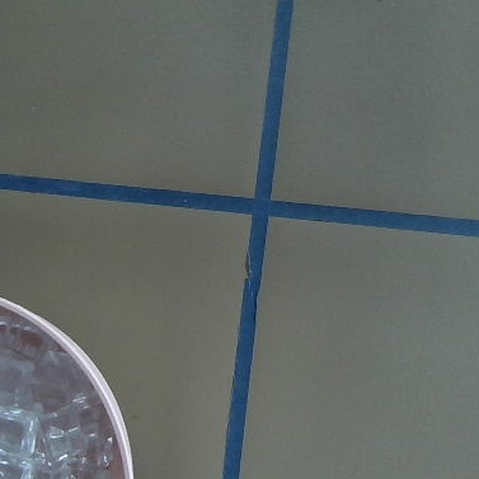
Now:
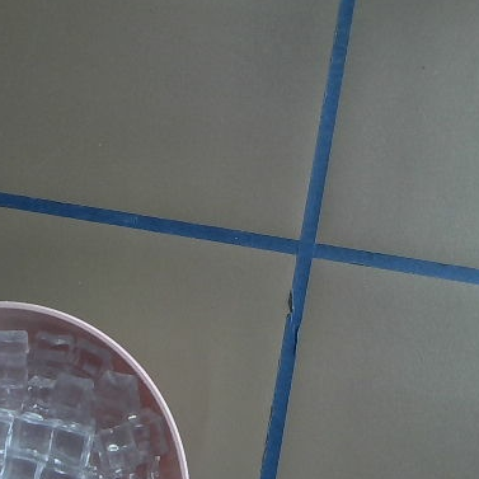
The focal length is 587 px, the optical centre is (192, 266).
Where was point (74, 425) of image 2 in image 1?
[17, 411]
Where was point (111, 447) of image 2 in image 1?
[53, 433]
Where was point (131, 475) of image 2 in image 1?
[84, 459]
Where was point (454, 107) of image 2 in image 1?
[414, 41]
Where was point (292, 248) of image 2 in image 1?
[247, 207]
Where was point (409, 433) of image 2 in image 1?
[381, 397]
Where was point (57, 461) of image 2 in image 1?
[0, 451]
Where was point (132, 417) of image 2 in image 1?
[80, 398]
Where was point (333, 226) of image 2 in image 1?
[289, 182]
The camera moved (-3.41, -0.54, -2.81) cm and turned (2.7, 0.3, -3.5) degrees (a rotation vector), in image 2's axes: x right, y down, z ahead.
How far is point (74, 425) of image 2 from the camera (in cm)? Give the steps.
Match in image 1: (17, 411)
Lens distortion: small
Without the rotation = (17, 411) rotated by (-2.7, -0.3, 3.5) degrees = (2, 430)
Disparity in x = 2 - 74 = -72 px
Pixels from centre = 2 - 192 = -190 px
Depth = (focal length * move right - pixels from centre * move ahead) / disparity = (587 * (-3.41) - (-190) * (-2.81)) / (-72) = (-2001.67 - 533.9) / (-72) = -2535.57 / (-72) = 35.2 cm
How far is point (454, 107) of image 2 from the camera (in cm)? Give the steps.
Match in image 1: (414, 41)
Lens distortion: small
Without the rotation = (414, 41) rotated by (-2.7, -0.3, 3.5) degrees = (419, 86)
Disparity in x = 419 - 454 = -35 px
Pixels from centre = 419 - 192 = 227 px
Depth = (focal length * move right - pixels from centre * move ahead) / disparity = (587 * (-3.41) - 227 * (-2.81)) / (-35) = (-2001.67 - (-637.87)) / (-35) = -1363.8 / (-35) = 39.0 cm
